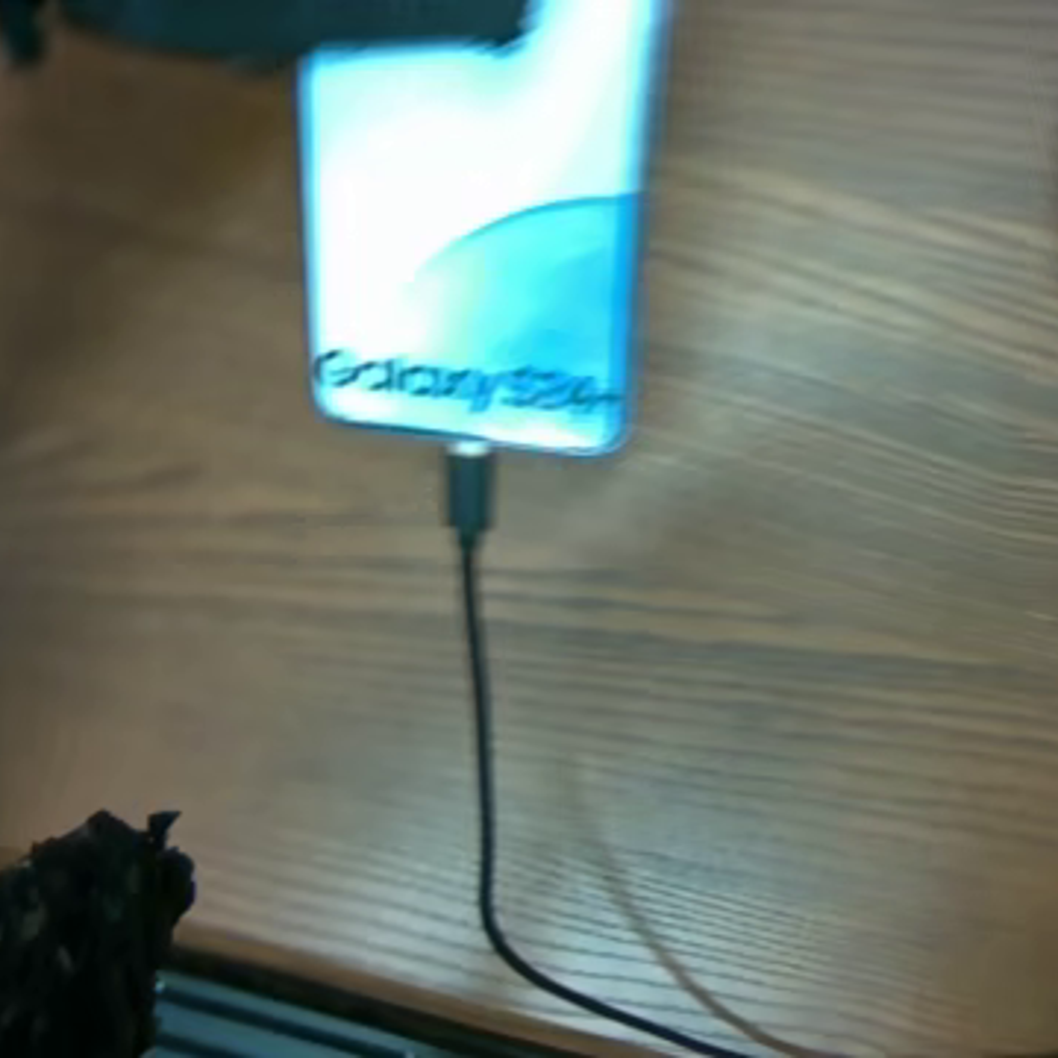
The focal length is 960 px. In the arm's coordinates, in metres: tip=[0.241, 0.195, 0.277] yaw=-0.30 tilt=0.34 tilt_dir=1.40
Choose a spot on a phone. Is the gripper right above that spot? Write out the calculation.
Phone: at (477, 145)
Going straight down, the gripper lands at: (677, 549)
Error right in the picture ≈ -0.039 m
Error up in the picture ≈ 0.104 m
Picture right, in the arm's axes = (cos(yaw), sin(yaw)) = (cos(-0.30), sin(-0.30)) = (0.955, -0.296)
Picture up, in the arm's axes = (-sin(yaw), cos(yaw)) = (0.296, 0.955)
Move = error right * picture right + error up * picture up = -0.039 * (0.955, -0.296) + 0.104 * (0.296, 0.955) = (-0.006, 0.111) m
Goal = tip + move = (0.241, 0.195) + (-0.006, 0.111) = (0.235, 0.306) m
Length of the move = sqrt((-0.006)^2 + 0.111^2) = 0.111 m
Lined up (within 0.02 m)? 0.111 >= 0.02, so no
